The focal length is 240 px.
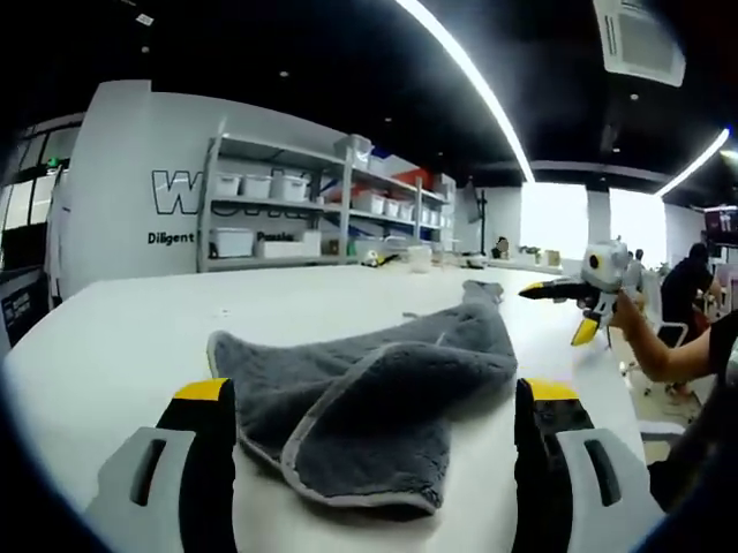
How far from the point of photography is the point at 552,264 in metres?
3.001

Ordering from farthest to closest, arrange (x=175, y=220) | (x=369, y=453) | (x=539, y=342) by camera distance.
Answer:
(x=175, y=220), (x=539, y=342), (x=369, y=453)

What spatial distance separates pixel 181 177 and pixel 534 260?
4561 millimetres

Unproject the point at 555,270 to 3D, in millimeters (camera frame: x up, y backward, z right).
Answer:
(71, -2594, 2399)

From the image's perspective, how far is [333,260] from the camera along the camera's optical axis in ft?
8.836

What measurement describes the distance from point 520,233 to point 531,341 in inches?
230.44

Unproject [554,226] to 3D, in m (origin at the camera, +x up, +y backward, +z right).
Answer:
(1.129, -4.434, 4.140)

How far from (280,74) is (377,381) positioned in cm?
278.7

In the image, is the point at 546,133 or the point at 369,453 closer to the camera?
the point at 369,453

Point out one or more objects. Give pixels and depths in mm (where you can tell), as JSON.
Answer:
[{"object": "white table", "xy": [128, 346]}, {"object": "person", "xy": [692, 281]}, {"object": "grey fluffy towel", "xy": [381, 379], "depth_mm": 151}]

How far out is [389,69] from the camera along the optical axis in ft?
6.192

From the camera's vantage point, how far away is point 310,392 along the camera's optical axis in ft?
0.486

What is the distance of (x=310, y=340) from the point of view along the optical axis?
1.032 ft

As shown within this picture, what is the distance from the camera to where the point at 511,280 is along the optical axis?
3.453 ft

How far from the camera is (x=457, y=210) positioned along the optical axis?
5.579 metres

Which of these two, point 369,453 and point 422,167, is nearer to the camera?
point 369,453

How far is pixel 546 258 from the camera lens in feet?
10.005

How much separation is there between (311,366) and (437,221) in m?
4.565
